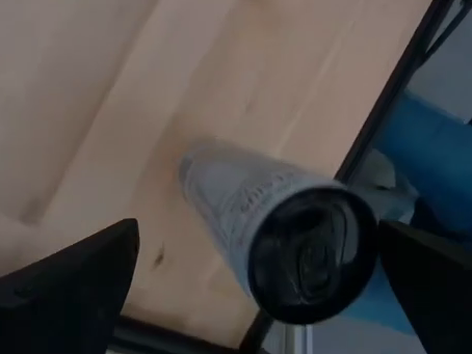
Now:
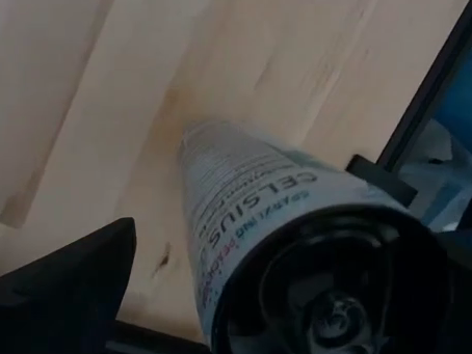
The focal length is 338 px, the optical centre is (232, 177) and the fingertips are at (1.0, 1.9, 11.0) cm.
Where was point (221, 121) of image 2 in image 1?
[220, 140]
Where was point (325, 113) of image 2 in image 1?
[296, 136]
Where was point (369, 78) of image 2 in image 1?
[330, 109]
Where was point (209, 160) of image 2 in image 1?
[217, 169]
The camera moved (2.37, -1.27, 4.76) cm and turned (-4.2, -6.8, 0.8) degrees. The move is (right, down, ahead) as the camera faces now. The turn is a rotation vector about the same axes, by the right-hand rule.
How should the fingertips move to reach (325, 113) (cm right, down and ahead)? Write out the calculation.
Match in image 1: (296, 136)
Lens distortion: small, but there's too little parallax to triangulate reliably
Estimated depth ≈ 22.9 cm
Right of the camera = (x − centre x) × depth / focal length = (325 − 232) × 22.9 / 338 = 6.3 cm
Down from the camera = (y − centre y) × depth / focal length = (113 − 177) × 22.9 / 338 = -4.3 cm
From the fingertips = (right, down, depth) − fingertips = (6.3, -4.3, 22.9) − (1.0, 1.9, 11.0) = (5.3, -6.2, 11.9) cm
Between the fingers? no
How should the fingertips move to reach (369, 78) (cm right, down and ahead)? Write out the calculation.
Match in image 1: (330, 109)
Lens distortion: small
With the camera's turn undone = (330, 109) rotated by (4.2, 6.8, -0.8) degrees = (376, 77)
Parallax in x = 376 − 369 = 7 px, too small to triangulate
Estimated depth ≈ 22.8 cm
Right of the camera = (x − centre x) × depth / focal length = (369 − 232) × 22.8 / 338 = 9.2 cm
Down from the camera = (y − centre y) × depth / focal length = (78 − 177) × 22.8 / 338 = -6.7 cm
From the fingertips = (right, down, depth) − fingertips = (9.2, -6.7, 22.8) − (1.0, 1.9, 11.0) = (8.2, -8.6, 11.8) cm
Between the fingers? no
